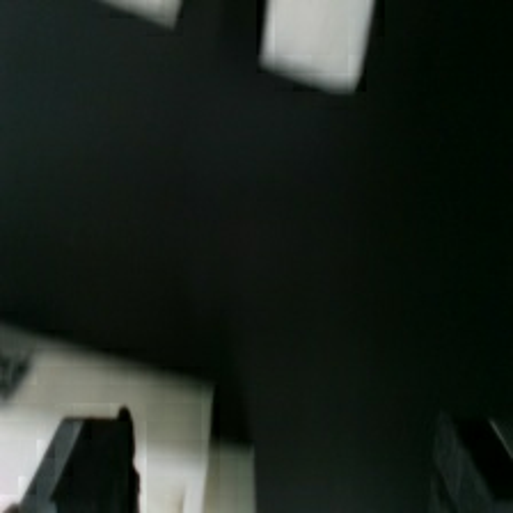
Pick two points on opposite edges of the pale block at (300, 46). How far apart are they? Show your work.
Physical size ≈ 3.3 cm
Edges: (259, 46), (367, 46)
Size in pixels = 367 - 259 = 108 px
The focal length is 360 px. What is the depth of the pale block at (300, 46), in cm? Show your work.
Distance from the camera = focal length * physical size / size in pixels = 360 * 3.3 / 108 = 11.0 cm
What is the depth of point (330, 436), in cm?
16.5
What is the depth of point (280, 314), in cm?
15.6
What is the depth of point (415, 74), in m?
0.146
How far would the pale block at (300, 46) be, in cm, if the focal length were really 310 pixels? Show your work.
Distance from the camera = focal length * physical size / size in pixels = 310 * 3.3 / 108 = 9.5 cm
